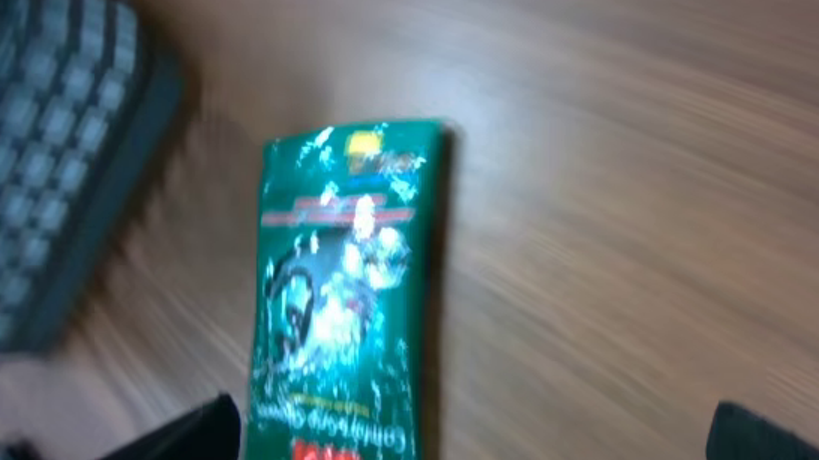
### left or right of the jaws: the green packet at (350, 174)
left

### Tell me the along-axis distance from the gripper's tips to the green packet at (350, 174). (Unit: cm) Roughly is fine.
22 cm

